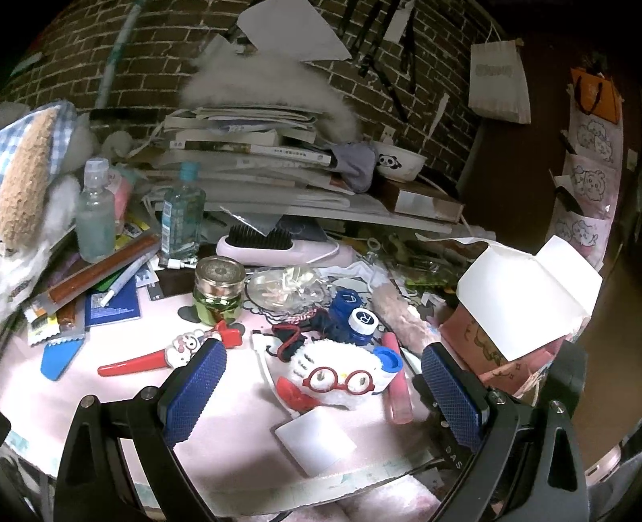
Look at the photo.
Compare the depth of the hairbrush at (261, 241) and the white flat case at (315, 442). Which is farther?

The hairbrush.

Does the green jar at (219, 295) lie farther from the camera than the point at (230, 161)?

No.

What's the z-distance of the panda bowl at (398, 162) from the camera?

397mm.

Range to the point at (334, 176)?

420mm.

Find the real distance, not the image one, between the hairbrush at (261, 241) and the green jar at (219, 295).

116mm.

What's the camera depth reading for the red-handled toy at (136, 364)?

126mm.

